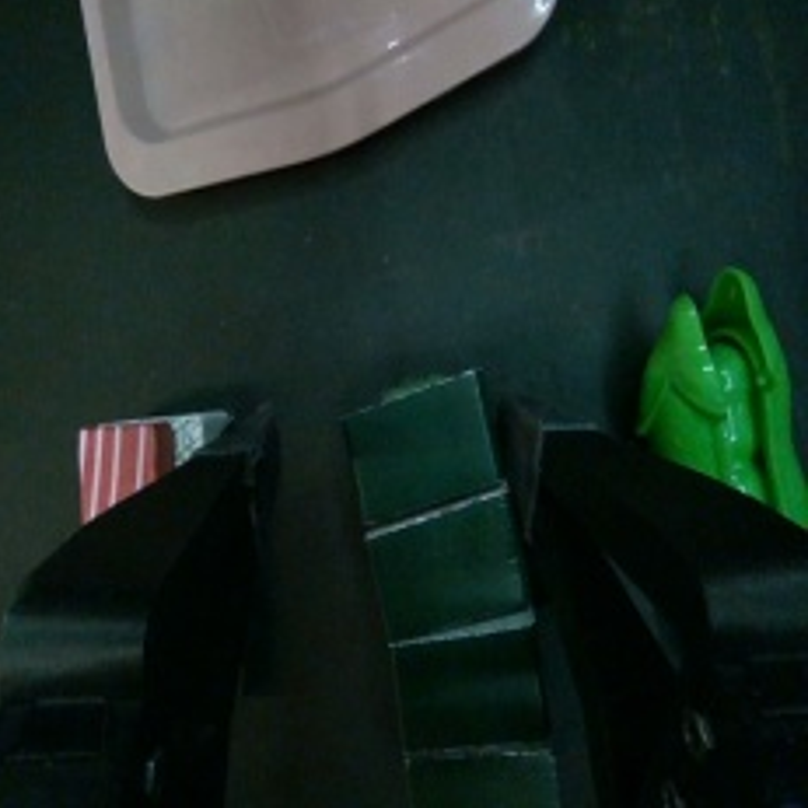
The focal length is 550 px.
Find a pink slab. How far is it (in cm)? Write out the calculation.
Position in the image: (306, 40)
Endpoints: (89, 55), (512, 55)
Apparent size = 512 − 89 = 423 px
Actual size ≈ 13.8 cm
Depth = focal length × actual size / apparent size = 550 × 13.8 / 423 = 17.9 cm
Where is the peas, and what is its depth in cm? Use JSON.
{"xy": [729, 386], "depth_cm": 13.9}
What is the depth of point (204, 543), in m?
0.090
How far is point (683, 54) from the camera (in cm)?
16.8
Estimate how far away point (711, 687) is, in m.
0.070
